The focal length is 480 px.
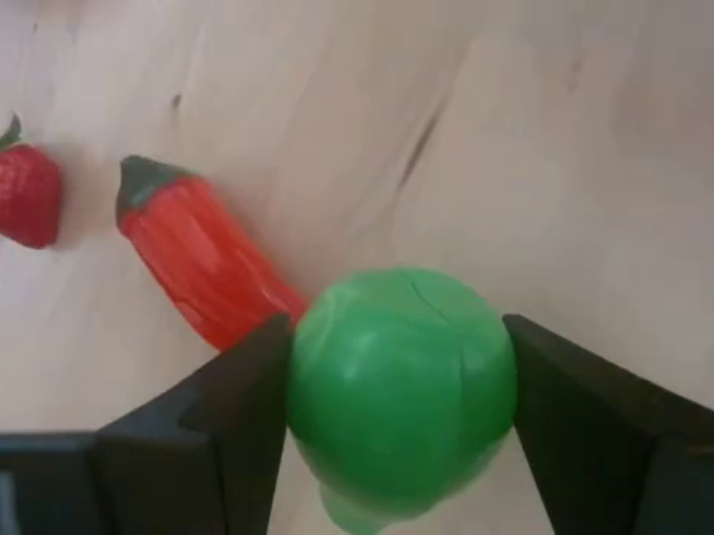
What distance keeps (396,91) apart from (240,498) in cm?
13.3

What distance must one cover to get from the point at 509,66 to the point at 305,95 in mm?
68

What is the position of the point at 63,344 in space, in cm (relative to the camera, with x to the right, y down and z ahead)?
(-10.9, 2.8, 17.4)

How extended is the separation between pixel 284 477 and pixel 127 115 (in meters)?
0.14

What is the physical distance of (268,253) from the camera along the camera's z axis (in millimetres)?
164

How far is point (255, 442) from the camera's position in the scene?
7.6 centimetres

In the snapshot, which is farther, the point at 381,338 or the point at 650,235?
the point at 650,235

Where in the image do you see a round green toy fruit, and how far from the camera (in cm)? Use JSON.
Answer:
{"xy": [402, 378], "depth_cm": 9.5}

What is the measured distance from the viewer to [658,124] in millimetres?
147

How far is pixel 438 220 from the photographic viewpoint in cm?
15.6

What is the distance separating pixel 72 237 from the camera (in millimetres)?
176

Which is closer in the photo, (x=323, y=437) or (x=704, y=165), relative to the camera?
(x=323, y=437)

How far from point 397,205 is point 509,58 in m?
0.06

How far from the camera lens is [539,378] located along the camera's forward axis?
0.259 feet

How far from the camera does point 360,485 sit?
0.10 m

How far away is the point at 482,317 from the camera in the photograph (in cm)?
10.5

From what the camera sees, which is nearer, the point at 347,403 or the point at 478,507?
the point at 347,403

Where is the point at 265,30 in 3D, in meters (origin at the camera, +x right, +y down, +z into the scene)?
(-0.032, -0.084, 0.169)
